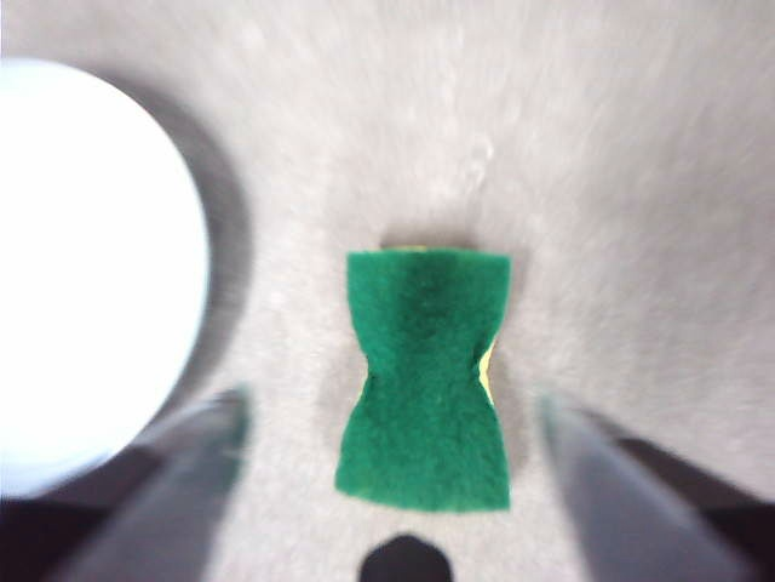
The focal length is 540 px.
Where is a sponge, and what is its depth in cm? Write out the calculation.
Pixel: (424, 441)
Opposite edges: (422, 250), (422, 509)
Size in pixels = 509 − 250 = 259 px
True size ≈ 9.7 cm
Distance = focal length × true size / size in pixels = 540 × 9.7 / 259 = 20.2 cm
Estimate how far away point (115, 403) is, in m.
0.25
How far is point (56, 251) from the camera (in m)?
0.26
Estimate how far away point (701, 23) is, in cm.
25.1
